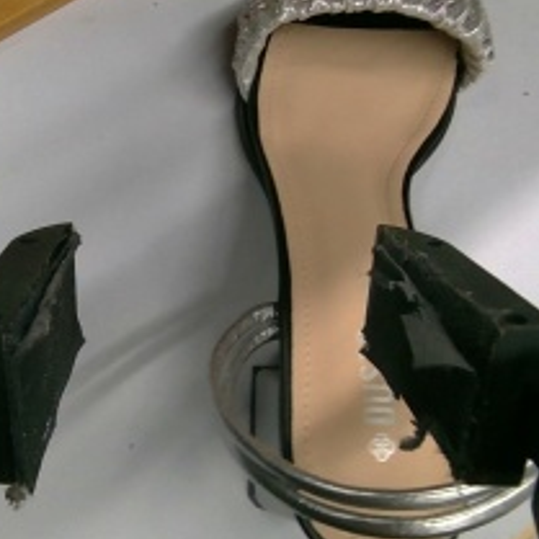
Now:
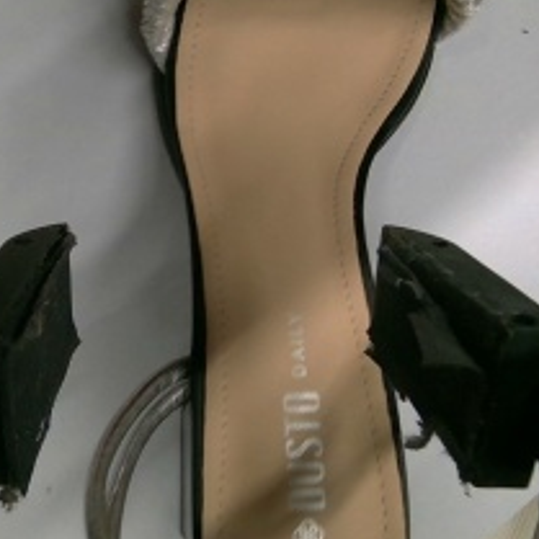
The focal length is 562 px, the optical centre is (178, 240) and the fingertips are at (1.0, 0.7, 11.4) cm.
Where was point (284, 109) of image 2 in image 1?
[343, 133]
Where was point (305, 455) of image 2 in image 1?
[377, 381]
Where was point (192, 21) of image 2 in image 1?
[271, 64]
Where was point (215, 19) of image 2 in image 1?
[289, 63]
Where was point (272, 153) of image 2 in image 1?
[335, 164]
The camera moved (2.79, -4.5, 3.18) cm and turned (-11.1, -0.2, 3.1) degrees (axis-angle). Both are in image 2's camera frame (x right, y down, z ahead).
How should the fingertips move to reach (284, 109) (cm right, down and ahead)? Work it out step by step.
In image 1: (343, 133)
Lens distortion: small
With the camera's turn undone = (343, 133) rotated by (11.1, 0.2, -3.1) degrees = (346, 5)
Shift in y = 5 - 109 = -104 px
Pixels from centre = 5 - 240 = -235 px
Depth = (focal length * move down - pixels from centre * move ahead) / shift = (562 * (-4.5) - (-235) * 3.18) / (-104) = (-2529 - (-747.3)) / (-104) = -1781.7 / (-104) = 17.1 cm
Right of the camera = (x - centre x) * depth / focal length = (284 - 178) * 17.1 / 562 = 3.2 cm
Down from the camera = (y - centre y) * depth / focal length = (109 - 240) * 17.1 / 562 = -4.0 cm
Offset = (right, down, depth) - fingertips = (3.2, -4.0, 17.1) - (1.0, 0.7, 11.4) = (2.2, -4.7, 5.7) cm
Between the fingers? no
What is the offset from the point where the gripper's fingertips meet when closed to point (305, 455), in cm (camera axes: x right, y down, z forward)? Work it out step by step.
In image 1: (377, 381)
Lens distortion: small
With the camera's turn undone = (377, 381) rotated by (11.1, 0.2, -3.1) degrees = (378, 259)
Shift in y = 259 - 455 = -196 px
Pixels from centre = 259 - 240 = 19 px
Depth = (focal length * move down - pixels from centre * move ahead) / shift = (562 * (-4.5) - 19 * 3.18) / (-196) = (-2529 - 60.42) / (-196) = -2589.42 / (-196) = 13.2 cm
Right of the camera = (x - centre x) * depth / focal length = (305 - 178) * 13.2 / 562 = 3.0 cm
Down from the camera = (y - centre y) * depth / focal length = (455 - 240) * 13.2 / 562 = 5.0 cm
Offset = (right, down, depth) - fingertips = (3.0, 5.0, 13.2) - (1.0, 0.7, 11.4) = (2.0, 4.3, 1.8) cm
Between the fingers? no
